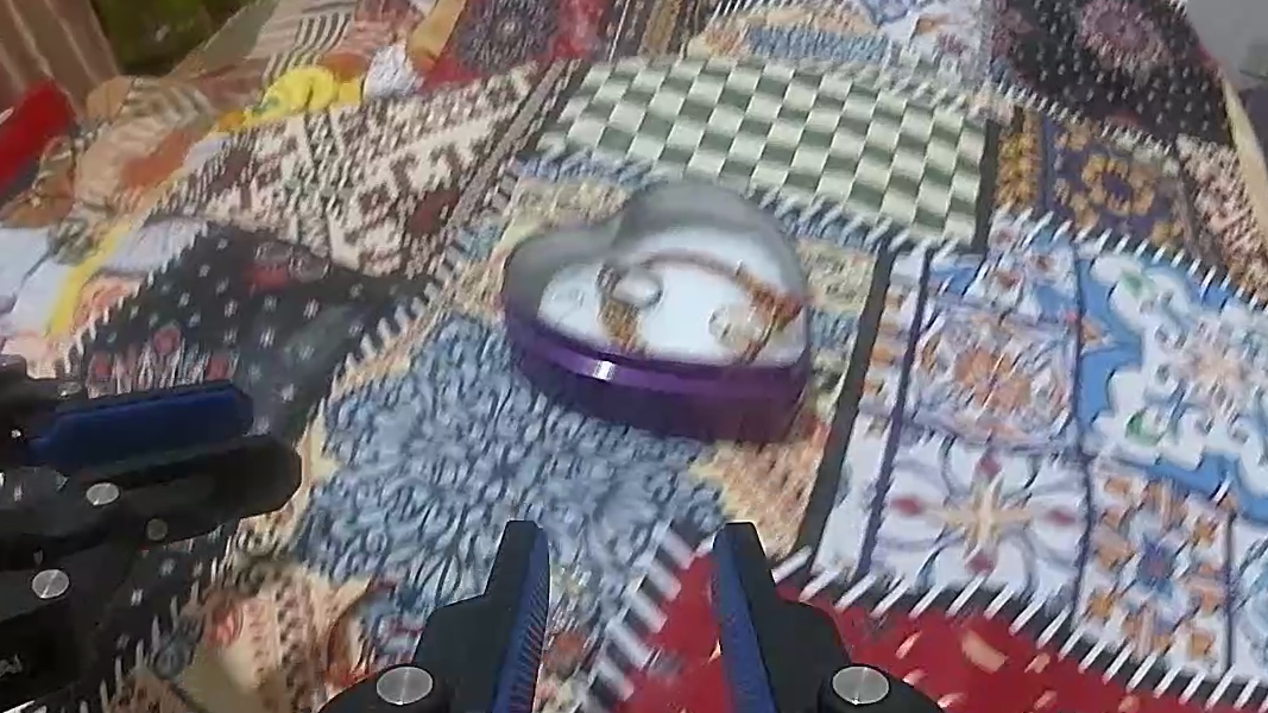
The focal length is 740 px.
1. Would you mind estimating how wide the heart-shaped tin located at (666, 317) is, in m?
0.096 m
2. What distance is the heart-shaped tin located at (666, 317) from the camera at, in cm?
23.4 cm
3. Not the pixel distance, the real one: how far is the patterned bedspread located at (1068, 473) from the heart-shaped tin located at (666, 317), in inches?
5.6 in
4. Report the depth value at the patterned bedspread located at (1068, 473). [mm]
200 mm
